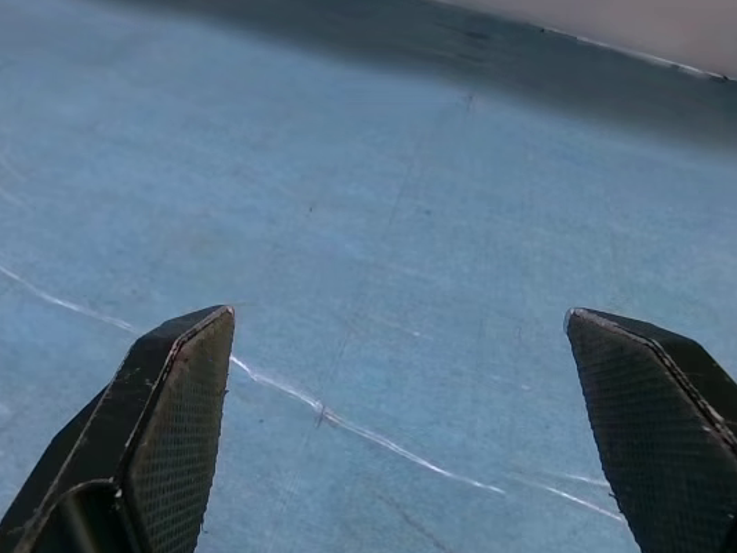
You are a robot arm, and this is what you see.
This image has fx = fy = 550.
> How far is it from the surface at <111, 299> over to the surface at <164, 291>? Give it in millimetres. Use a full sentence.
distance from the surface at <111, 299> to the surface at <164, 291> is roughly 18 millimetres
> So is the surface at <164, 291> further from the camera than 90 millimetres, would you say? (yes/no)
Yes.
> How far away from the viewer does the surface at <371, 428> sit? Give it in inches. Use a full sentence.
The range from the camera to the surface at <371, 428> is 6.6 inches.
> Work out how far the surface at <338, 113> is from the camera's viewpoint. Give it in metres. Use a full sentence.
The distance between the lens and the surface at <338, 113> is 0.321 metres.
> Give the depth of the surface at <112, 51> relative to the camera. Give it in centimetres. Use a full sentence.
The surface at <112, 51> has a depth from the camera of 33.6 centimetres.
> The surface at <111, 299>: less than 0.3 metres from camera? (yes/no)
Yes.
